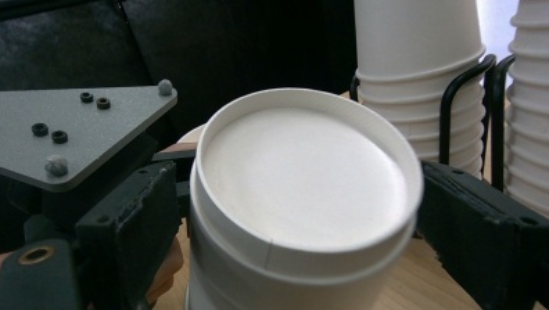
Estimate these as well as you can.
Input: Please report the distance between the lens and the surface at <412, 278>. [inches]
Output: 8.6 inches
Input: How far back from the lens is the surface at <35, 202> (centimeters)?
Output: 11.7 centimeters
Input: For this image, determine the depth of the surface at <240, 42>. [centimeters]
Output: 124.0 centimeters
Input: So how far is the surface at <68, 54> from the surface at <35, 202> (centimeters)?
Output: 107.3 centimeters
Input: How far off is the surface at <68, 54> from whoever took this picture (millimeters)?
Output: 957 millimeters
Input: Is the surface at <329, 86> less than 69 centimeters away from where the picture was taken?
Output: No
